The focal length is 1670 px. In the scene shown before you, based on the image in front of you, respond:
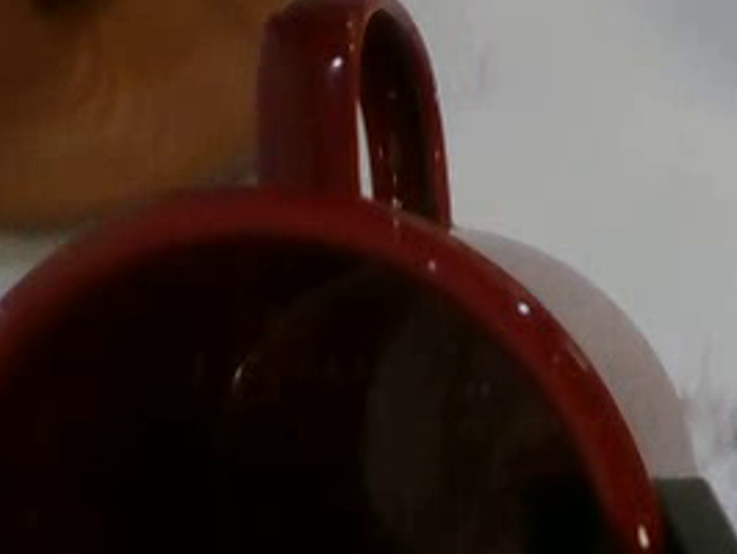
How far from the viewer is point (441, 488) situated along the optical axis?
24.4cm

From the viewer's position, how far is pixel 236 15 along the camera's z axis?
41.0cm

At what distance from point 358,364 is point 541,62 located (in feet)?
0.595

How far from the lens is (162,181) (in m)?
0.391

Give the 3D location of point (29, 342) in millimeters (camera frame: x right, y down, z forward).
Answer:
(-40, 8, 196)

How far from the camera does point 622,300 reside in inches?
14.94

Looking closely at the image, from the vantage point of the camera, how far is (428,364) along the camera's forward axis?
0.241 meters

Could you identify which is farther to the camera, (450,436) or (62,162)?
(62,162)

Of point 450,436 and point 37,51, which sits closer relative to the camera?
point 450,436

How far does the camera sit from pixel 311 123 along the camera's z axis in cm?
21.2

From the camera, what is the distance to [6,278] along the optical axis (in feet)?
1.292

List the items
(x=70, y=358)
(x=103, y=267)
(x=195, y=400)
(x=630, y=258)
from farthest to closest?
(x=630, y=258), (x=195, y=400), (x=70, y=358), (x=103, y=267)

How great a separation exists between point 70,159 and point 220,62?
1.71 inches

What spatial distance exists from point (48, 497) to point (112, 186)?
18.3cm

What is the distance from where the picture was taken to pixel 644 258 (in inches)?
15.08

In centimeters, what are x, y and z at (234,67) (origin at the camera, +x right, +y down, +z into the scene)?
(-3.2, -5.1, 40.4)
